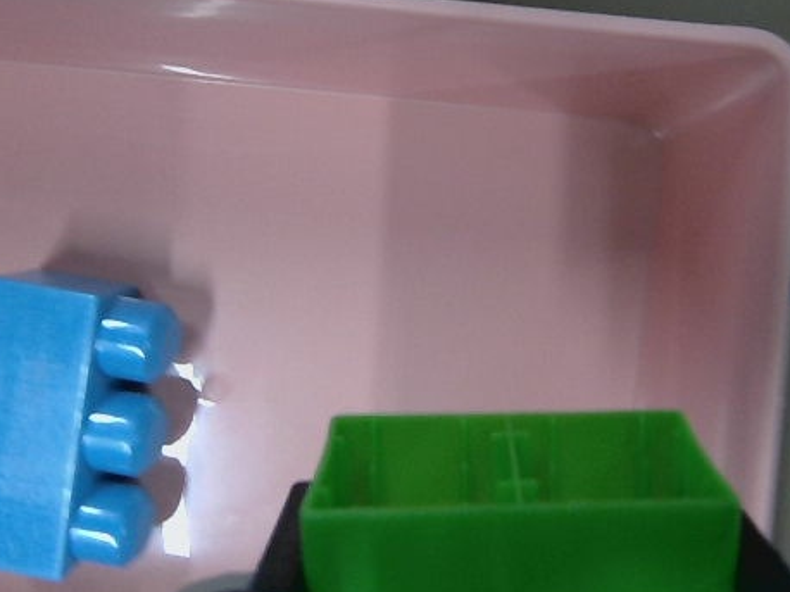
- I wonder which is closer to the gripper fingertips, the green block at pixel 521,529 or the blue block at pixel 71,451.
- The green block.
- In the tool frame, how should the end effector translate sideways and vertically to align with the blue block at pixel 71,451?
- Left by 13.7 cm / down by 2.6 cm.
